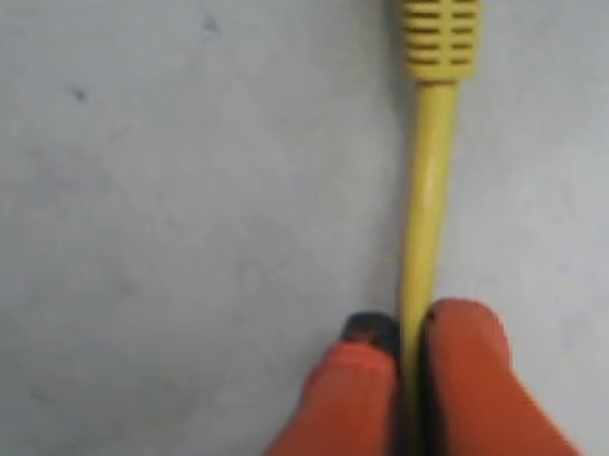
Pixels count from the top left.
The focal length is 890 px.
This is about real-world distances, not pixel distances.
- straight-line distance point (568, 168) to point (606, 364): 4 cm
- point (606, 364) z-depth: 16 cm
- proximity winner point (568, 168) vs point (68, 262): point (68, 262)
